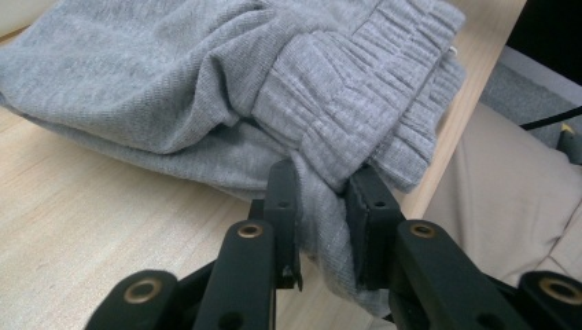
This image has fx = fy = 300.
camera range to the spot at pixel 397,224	7.6 cm.
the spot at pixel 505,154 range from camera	27.4 cm.
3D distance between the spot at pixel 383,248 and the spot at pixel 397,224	0.8 cm.
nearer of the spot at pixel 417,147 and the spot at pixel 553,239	The spot at pixel 417,147.
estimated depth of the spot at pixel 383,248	7.8 cm.
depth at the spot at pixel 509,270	23.9 cm.
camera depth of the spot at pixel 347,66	9.6 cm.
